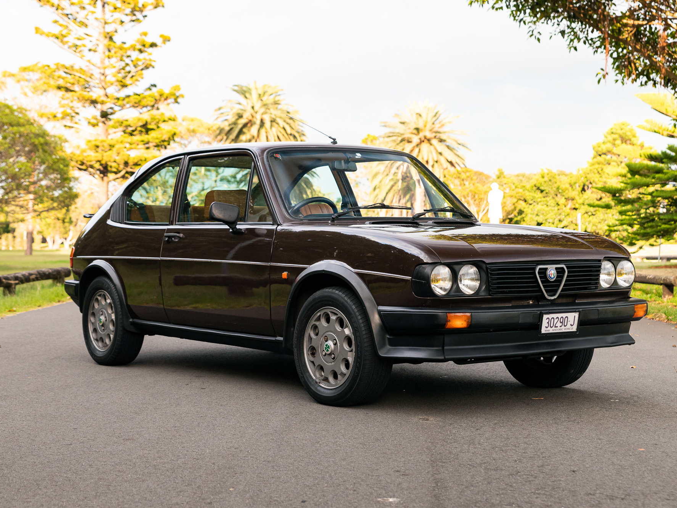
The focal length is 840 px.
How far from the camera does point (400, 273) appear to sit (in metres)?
5.07

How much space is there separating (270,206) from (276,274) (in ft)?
1.80

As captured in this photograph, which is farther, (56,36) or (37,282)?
(56,36)

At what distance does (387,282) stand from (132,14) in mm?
36482

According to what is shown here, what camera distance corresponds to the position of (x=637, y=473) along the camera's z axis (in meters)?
3.96

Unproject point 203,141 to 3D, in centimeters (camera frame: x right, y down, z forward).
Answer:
(-1099, -914, 6817)

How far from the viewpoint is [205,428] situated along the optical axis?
197 inches

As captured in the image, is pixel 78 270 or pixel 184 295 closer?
pixel 184 295

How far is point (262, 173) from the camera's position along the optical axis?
6.31m

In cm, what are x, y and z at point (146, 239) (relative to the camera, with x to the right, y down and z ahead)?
(-165, -12, 721)

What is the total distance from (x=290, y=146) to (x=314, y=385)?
1.97 m

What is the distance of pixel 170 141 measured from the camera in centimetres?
3937

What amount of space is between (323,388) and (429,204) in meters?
1.84

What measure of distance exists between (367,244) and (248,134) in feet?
163

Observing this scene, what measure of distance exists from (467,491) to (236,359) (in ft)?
15.1

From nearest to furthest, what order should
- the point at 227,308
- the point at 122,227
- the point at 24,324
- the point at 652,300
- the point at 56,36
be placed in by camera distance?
the point at 227,308
the point at 122,227
the point at 24,324
the point at 652,300
the point at 56,36

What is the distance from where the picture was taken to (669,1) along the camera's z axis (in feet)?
44.1

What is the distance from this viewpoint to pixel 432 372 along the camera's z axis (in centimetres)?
716

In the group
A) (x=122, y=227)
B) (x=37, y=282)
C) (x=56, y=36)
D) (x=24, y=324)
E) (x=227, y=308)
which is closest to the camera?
(x=227, y=308)

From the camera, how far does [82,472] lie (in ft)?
13.4

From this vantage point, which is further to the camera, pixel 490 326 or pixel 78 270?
pixel 78 270

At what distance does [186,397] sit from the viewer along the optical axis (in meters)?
6.03

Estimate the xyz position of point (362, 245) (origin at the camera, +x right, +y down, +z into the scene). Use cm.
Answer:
(16, -5, 537)
